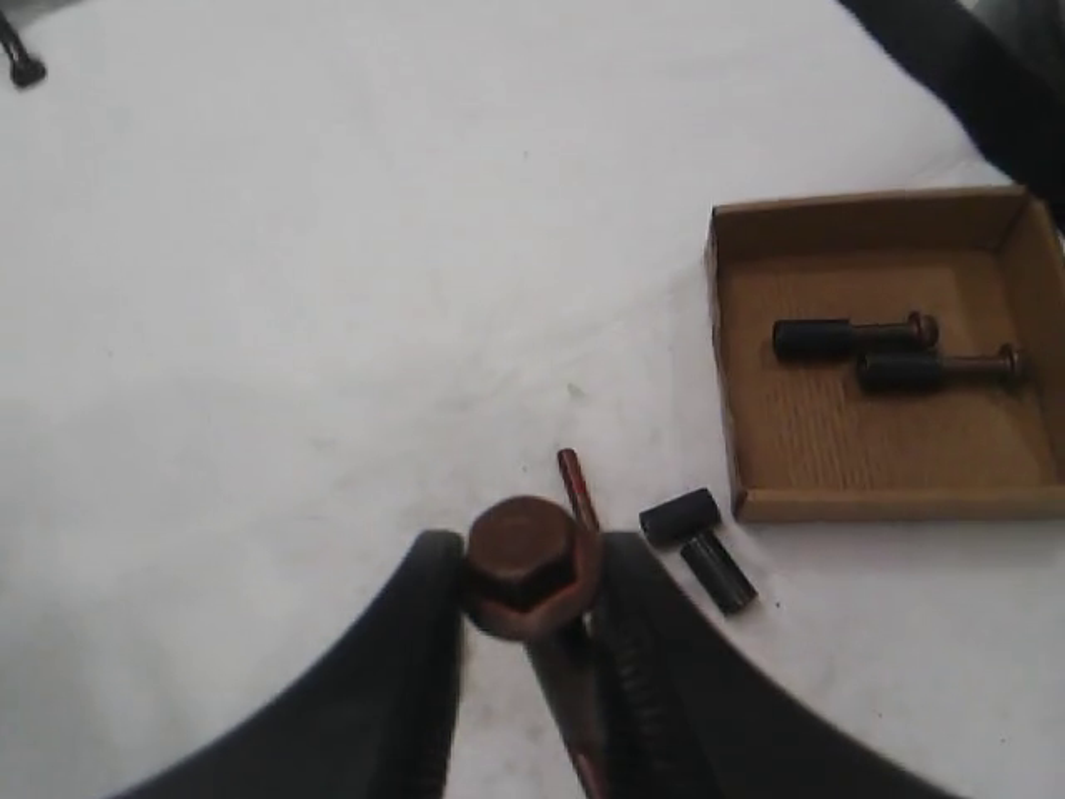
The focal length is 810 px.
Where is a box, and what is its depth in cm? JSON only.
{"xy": [822, 450], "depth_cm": 38.8}
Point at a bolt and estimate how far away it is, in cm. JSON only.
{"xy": [889, 370], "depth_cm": 38.6}
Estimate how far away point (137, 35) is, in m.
0.553
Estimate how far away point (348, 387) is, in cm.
42.8
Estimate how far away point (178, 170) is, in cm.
50.1
